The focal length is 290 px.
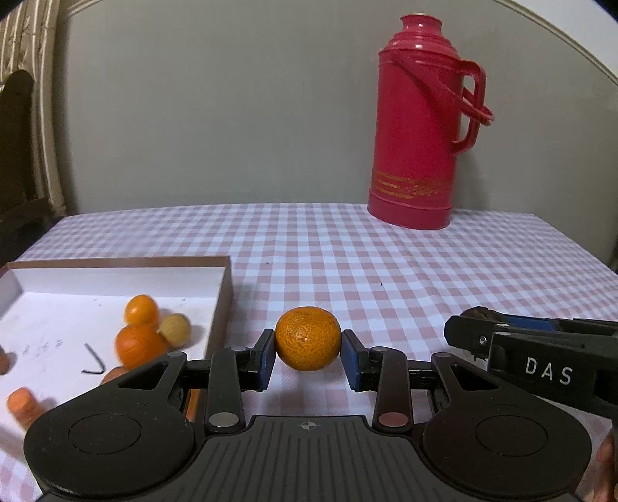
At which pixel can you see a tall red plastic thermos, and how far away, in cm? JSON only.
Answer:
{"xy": [417, 127], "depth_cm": 36.4}

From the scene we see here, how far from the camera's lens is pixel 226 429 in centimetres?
5.8

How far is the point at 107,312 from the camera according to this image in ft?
0.755

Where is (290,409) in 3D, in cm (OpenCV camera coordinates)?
(-1.1, 9.1, 16.8)

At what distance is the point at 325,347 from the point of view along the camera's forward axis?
0.139 meters

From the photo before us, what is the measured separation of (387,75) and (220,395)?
455 mm

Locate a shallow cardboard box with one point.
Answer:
(226,286)

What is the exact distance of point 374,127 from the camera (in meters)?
0.491

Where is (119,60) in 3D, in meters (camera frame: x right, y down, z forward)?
(-0.392, -0.424, 0.383)

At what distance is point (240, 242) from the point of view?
14.89 inches

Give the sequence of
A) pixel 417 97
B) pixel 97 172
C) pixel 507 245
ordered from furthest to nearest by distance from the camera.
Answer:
1. pixel 97 172
2. pixel 507 245
3. pixel 417 97

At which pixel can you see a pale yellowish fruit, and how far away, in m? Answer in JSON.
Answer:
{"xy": [175, 328], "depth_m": 0.199}

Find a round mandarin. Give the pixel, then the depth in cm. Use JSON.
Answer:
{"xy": [307, 338], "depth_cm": 13.9}

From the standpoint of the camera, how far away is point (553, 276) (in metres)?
0.310

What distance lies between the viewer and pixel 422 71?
30.1 cm

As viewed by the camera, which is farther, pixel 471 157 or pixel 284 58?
pixel 471 157

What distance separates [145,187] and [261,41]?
37.2 cm

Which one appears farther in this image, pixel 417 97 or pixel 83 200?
pixel 83 200

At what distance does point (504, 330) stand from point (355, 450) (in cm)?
8.5

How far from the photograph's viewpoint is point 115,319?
0.735 feet

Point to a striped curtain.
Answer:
(23,46)

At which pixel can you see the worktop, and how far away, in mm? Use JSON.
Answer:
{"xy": [386, 262], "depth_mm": 339}

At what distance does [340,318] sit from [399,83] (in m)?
0.343
